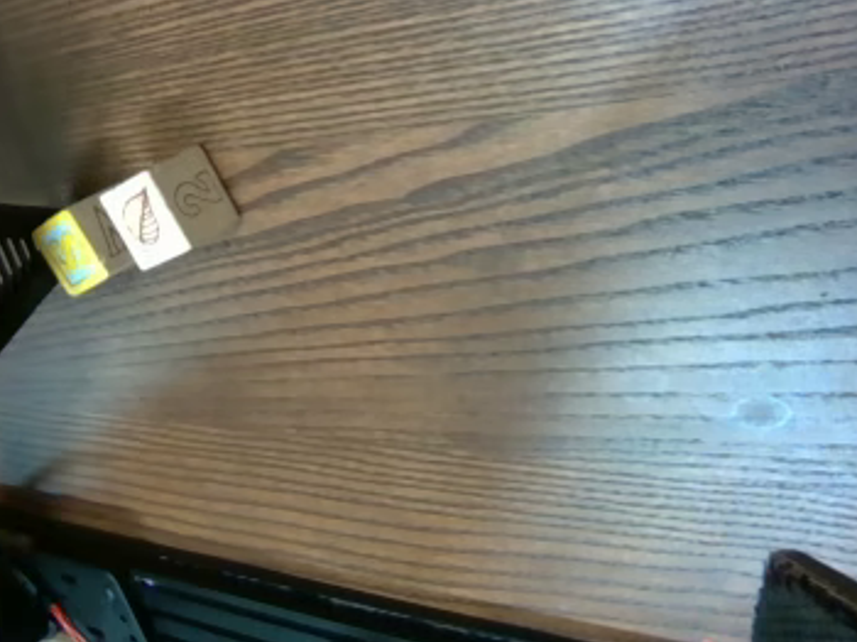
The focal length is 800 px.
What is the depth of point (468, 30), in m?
0.22
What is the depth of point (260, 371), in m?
0.33
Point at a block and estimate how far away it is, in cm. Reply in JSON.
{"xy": [170, 209], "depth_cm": 26.8}
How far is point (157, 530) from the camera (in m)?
0.43
